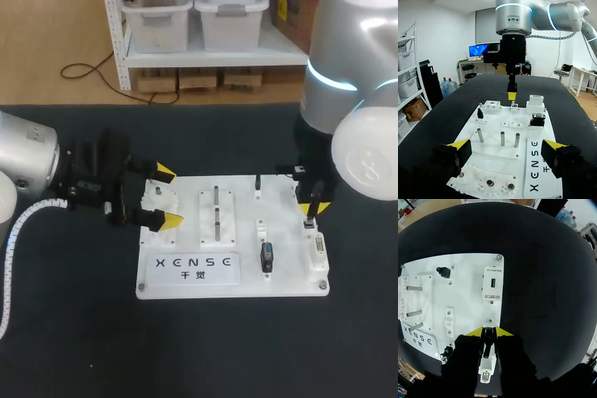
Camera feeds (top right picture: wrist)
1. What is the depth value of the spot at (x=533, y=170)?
5.5in.
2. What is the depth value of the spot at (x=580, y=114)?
11.2in.
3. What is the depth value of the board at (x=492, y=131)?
9.8in.
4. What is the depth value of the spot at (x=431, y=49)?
62.8in.
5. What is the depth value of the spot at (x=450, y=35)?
78.0in.
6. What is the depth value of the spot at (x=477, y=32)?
111.5in.
